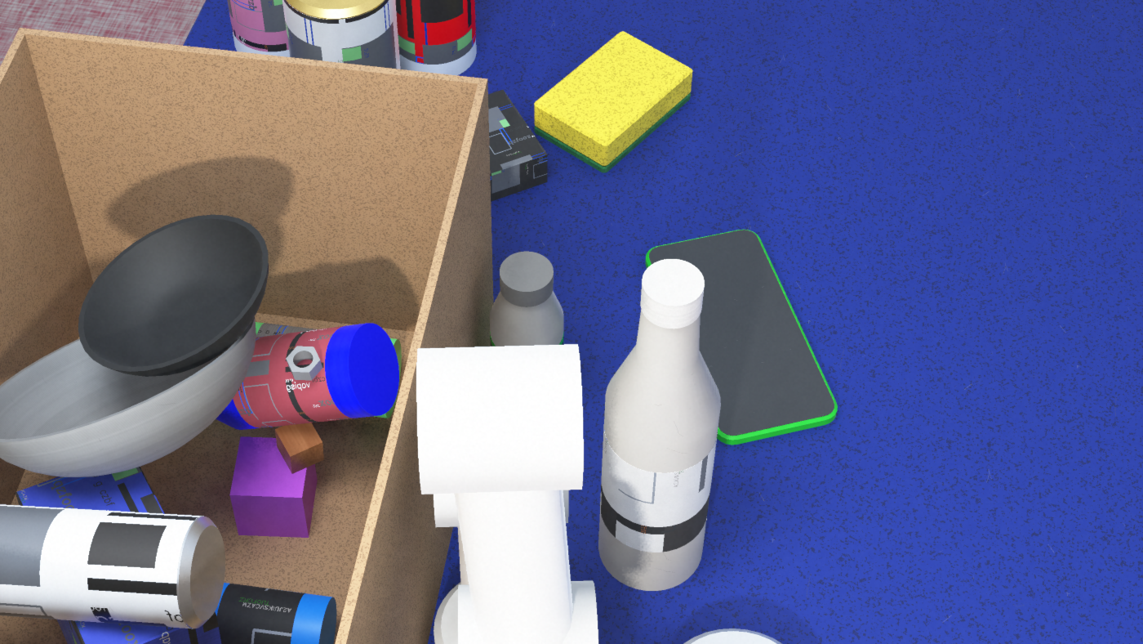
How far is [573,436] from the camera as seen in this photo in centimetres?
70.9

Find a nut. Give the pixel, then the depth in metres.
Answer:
(301, 355), 1.000 metres

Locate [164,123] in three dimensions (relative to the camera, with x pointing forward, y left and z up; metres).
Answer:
(1.062, 0.231, 0.112)

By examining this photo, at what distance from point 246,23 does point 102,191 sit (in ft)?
0.777

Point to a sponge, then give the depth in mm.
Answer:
[612, 101], 1273 mm

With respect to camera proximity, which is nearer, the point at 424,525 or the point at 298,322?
the point at 424,525

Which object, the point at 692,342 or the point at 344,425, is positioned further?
the point at 344,425

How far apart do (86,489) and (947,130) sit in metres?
0.651

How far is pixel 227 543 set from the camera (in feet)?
3.516

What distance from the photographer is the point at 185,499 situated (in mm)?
1090

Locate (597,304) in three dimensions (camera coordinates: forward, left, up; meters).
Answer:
(1.194, -0.016, 0.011)

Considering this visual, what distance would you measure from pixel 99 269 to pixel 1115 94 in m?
0.710

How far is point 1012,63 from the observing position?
1.346 meters

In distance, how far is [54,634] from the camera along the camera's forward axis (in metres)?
1.032

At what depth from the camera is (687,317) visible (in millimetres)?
900

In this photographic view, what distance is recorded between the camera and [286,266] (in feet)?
3.750

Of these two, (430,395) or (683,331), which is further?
(683,331)

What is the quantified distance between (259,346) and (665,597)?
0.876 ft

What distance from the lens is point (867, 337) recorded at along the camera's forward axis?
1.180 metres
